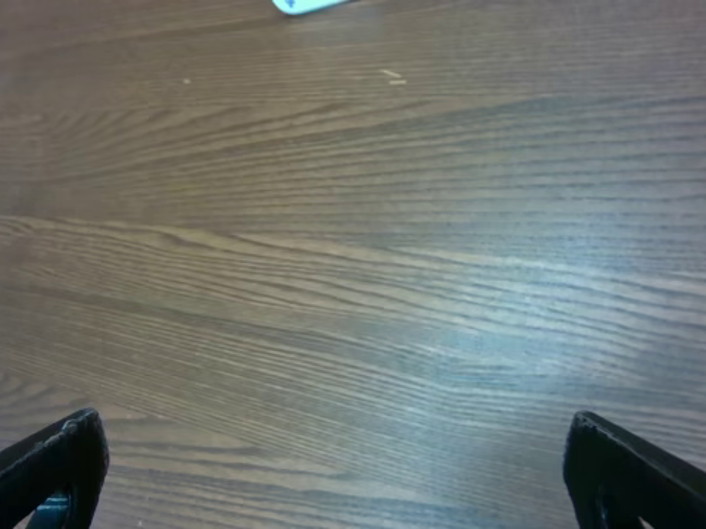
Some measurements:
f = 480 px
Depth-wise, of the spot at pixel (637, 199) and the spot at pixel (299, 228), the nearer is the spot at pixel (637, 199).
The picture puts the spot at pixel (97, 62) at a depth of fifty-two centimetres.
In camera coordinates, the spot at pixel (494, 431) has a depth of thirty-one centimetres.
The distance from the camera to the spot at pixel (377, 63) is forty centimetres.
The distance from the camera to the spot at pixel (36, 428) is forty-three centimetres.
